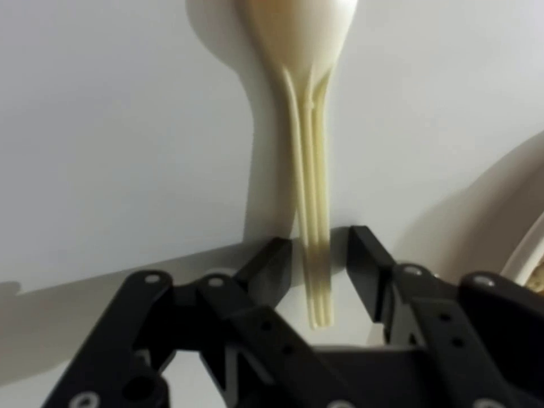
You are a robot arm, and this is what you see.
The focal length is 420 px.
what is distance of the handle @ [313, 226] to the camera
Measure in m. No need to be exact. Answer in a sentence. Answer: Seen from the camera, the handle @ [313, 226] lies at a depth of 0.16 metres.
need distance the spot at [488, 131] to the handle @ [313, 226]
Measure in m. No need to be exact. Answer in a sentence. Answer: Between the spot at [488, 131] and the handle @ [313, 226], the distance is 0.09 metres.
depth of the spot at [411, 126]
Measure in m. No need to be exact. Answer in a sentence. Answer: Relative to the camera, the spot at [411, 126] sits at a depth of 0.17 metres.
I need to know which is nearer the camera, the spot at [297, 355] or the spoon @ [311, 165]. Answer in a sentence. Answer: In the comparison between the spot at [297, 355] and the spoon @ [311, 165], the closer to the camera is the spot at [297, 355].
Measure the spot at [188, 379] to the spot at [75, 341], straight line. Measure in m. No need to be exact. Answer in a sentence. Answer: The distance from the spot at [188, 379] to the spot at [75, 341] is 0.06 metres.
What is the depth value of the spot at [75, 341], in m? No need to be exact. Answer in a sentence. Answer: Relative to the camera, the spot at [75, 341] sits at a depth of 0.15 metres.
In three-dimensional space, how far apart are the spoon @ [311, 165] and the spot at [297, 355], in m? No need to be exact. Answer in a sentence. Answer: The spoon @ [311, 165] and the spot at [297, 355] are 0.08 metres apart.
Which is nearest the camera out of the spot at [122, 210] and the spot at [188, 379]? Answer in a sentence. Answer: Of the spot at [188, 379] and the spot at [122, 210], the one nearer the lens is the spot at [188, 379].
